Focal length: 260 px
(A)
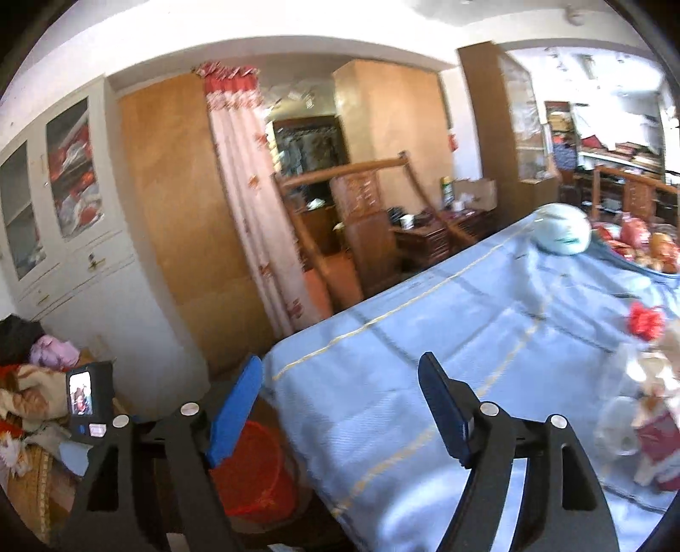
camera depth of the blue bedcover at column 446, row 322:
0.30 metres
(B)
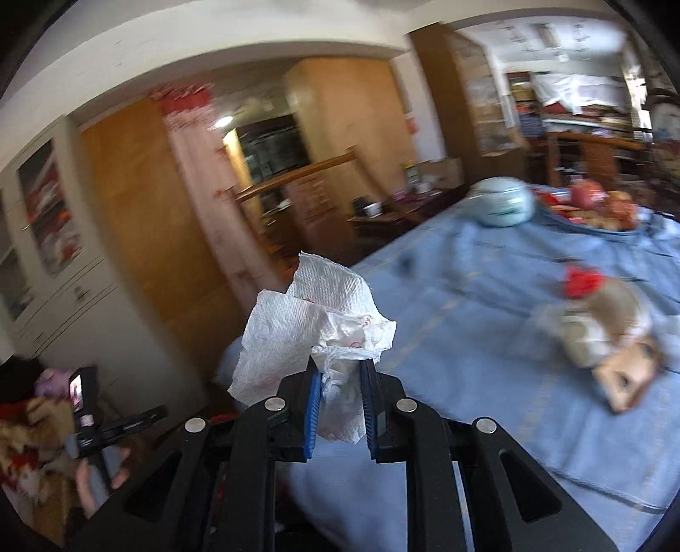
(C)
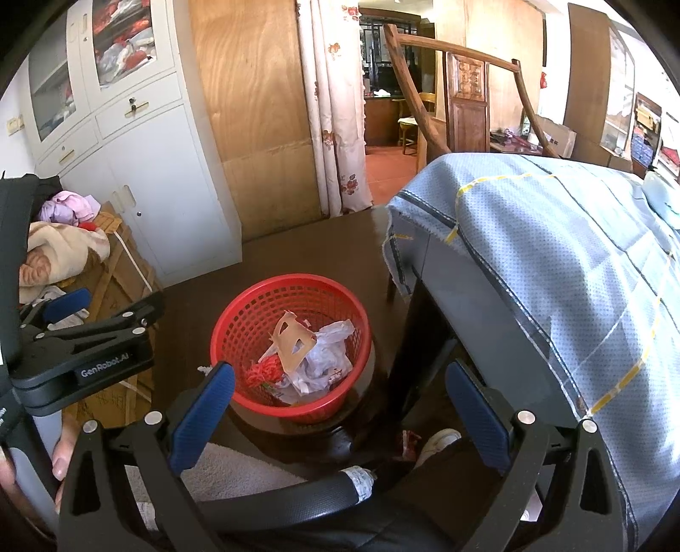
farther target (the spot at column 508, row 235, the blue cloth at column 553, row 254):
The spot at column 508, row 235
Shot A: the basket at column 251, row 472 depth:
0.44 metres
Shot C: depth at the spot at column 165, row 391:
0.80 metres
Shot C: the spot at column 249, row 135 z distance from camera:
1.18 metres
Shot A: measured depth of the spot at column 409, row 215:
1.83 metres
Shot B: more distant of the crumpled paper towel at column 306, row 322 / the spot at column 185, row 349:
The spot at column 185, row 349
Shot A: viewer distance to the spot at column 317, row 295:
2.47 metres
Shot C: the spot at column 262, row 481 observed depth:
0.21 metres
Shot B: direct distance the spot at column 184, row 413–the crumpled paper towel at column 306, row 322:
1.56 metres
